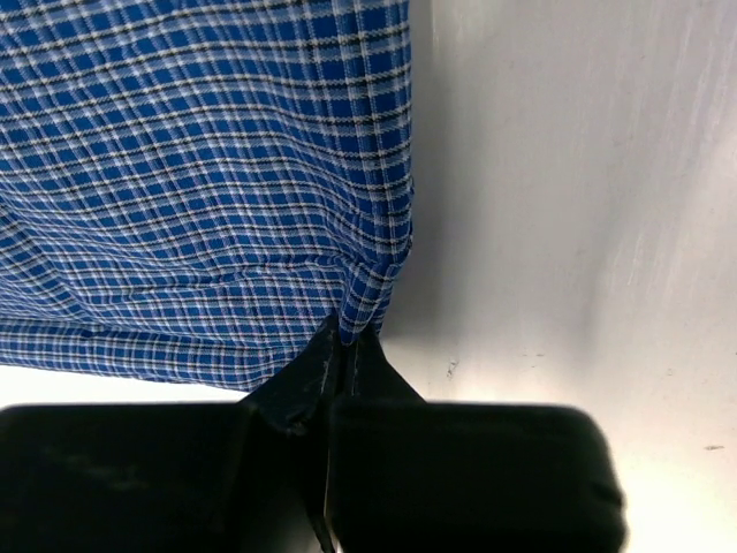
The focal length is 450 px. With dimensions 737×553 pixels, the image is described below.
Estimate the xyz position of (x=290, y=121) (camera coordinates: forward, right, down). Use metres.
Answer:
(0.106, -0.018, -0.037)

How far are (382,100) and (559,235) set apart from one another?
54mm

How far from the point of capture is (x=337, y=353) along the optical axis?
0.113m

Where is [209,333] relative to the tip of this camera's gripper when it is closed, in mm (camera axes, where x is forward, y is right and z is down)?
(18, -53, 3)

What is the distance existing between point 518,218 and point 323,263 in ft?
0.190

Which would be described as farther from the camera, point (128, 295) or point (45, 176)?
point (128, 295)

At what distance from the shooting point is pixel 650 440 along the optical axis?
13.6 cm

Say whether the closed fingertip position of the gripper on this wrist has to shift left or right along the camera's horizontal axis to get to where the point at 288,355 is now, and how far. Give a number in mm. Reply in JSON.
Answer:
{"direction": "left", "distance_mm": 23}

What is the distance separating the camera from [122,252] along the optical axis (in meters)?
0.150

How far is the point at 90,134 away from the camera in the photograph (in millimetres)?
125

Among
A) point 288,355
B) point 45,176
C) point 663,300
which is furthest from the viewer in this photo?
point 288,355

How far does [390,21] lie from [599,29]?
0.040 metres

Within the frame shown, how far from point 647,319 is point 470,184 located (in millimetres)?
57

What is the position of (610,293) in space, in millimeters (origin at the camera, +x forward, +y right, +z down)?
(115, 62, 3)

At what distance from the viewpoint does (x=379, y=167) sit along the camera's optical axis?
0.102 meters

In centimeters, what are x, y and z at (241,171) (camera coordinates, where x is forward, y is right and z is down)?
(12.4, -3.5, -3.0)

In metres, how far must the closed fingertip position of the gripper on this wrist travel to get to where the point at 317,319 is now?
0.012

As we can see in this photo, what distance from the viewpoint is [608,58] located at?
0.088 meters

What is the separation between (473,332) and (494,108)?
6.5cm

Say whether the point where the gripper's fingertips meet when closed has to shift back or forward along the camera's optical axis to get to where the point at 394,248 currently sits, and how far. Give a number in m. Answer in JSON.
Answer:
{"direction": "back", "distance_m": 0.035}

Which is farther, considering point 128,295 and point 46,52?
point 128,295

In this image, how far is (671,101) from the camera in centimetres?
8.8

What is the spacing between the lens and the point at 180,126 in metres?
0.119

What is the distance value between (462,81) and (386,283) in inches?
2.05

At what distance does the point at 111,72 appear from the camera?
114mm

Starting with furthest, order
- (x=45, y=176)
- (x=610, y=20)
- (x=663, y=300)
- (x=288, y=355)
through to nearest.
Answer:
(x=288, y=355)
(x=45, y=176)
(x=663, y=300)
(x=610, y=20)
